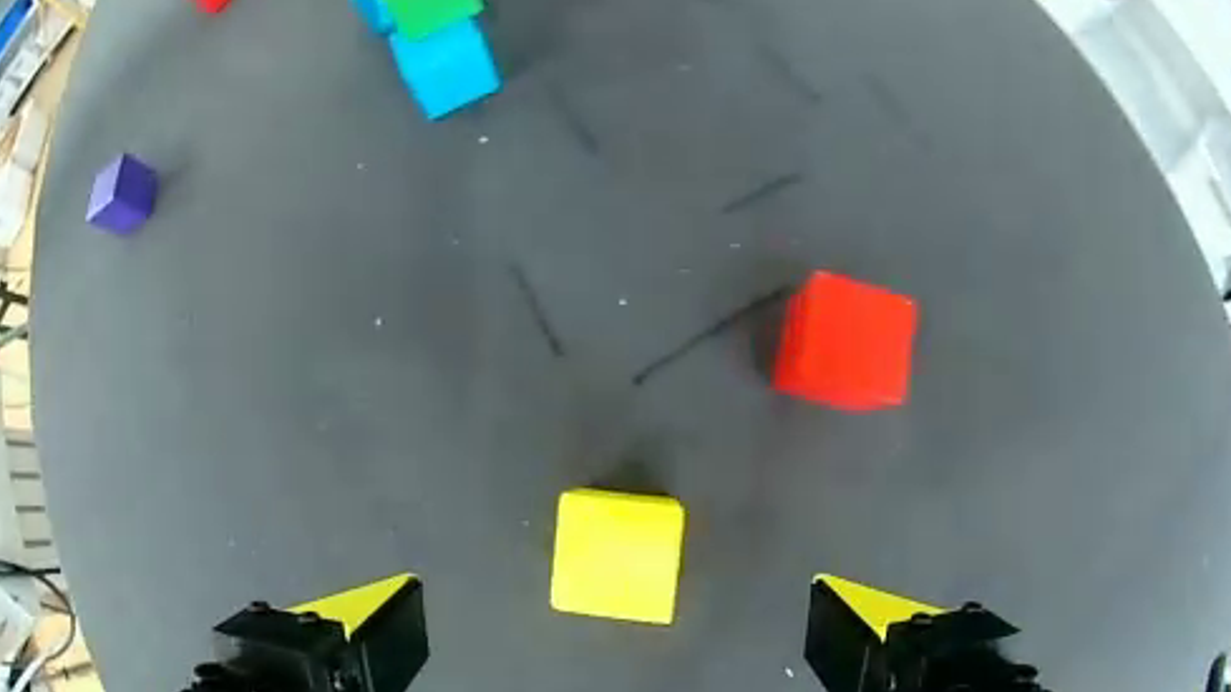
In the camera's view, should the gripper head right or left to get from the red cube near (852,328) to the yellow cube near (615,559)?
left

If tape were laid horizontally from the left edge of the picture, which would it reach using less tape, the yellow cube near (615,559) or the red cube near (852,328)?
the yellow cube

